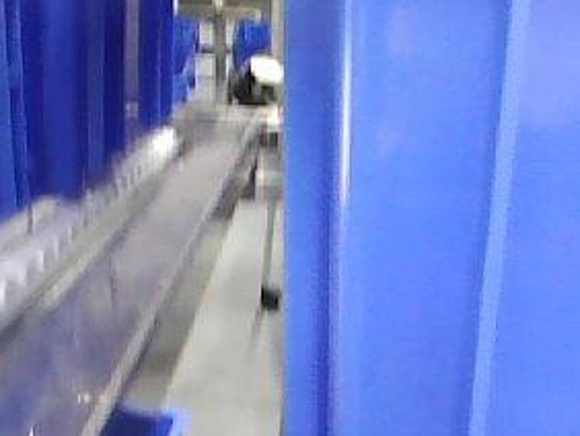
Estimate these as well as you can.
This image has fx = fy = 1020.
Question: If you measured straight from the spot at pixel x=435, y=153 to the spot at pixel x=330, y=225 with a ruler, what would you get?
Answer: 2.8 centimeters

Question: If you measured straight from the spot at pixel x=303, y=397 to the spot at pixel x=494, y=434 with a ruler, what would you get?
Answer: 4.5 centimeters

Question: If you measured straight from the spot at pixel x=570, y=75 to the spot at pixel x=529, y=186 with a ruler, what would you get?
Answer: 2.3 centimeters

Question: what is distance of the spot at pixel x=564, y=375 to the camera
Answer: 21.1 centimeters

